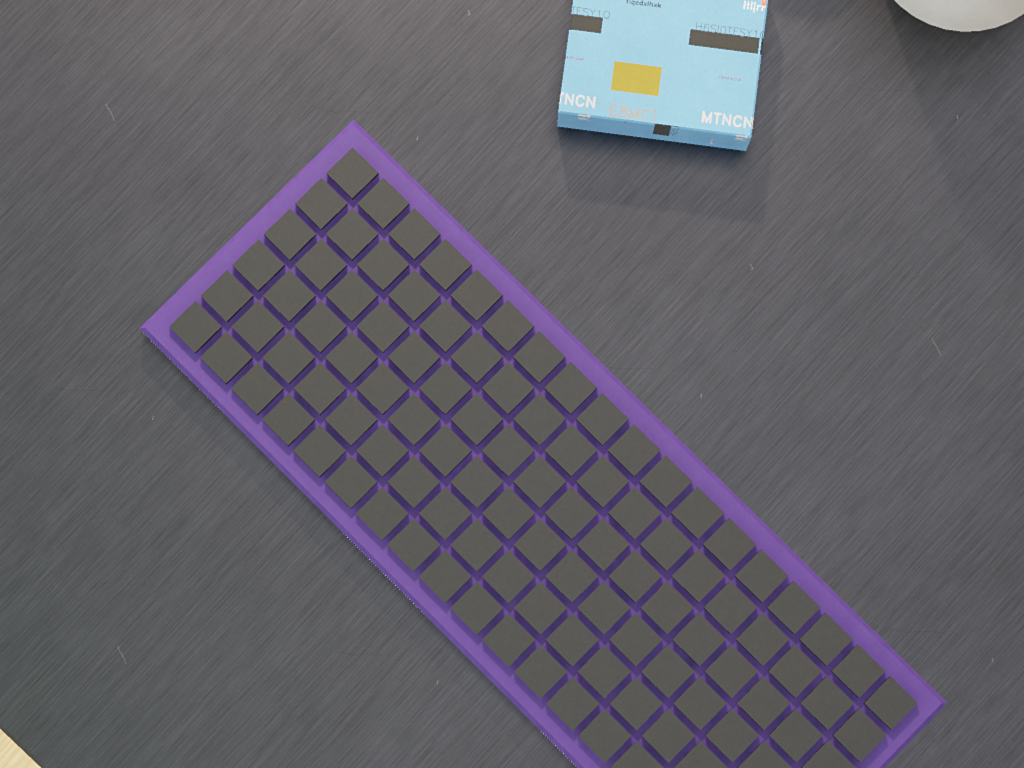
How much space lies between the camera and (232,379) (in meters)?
1.118

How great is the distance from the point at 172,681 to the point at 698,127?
328mm

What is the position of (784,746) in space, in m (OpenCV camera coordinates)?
(0.115, 0.153, 1.095)

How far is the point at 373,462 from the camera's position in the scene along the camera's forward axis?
111.1 cm

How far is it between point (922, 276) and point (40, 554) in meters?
0.402

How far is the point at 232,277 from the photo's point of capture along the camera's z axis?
1121 millimetres

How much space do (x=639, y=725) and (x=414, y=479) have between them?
141 mm

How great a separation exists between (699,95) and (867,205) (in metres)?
0.091

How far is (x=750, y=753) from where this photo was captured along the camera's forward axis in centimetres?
109.8

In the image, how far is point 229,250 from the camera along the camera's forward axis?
44.32 inches

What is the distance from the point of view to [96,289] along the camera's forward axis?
3.732 ft

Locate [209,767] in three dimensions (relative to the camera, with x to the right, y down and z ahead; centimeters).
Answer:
(-12.9, 16.4, 111.1)

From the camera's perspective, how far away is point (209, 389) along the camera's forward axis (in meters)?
1.118

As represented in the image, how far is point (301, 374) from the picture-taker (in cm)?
111.9

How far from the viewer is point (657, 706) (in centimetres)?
109.8

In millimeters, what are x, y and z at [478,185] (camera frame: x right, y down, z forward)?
(-15, -87, 1144)

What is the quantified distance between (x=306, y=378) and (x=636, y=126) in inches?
7.06

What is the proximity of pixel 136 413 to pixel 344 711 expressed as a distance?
0.517ft
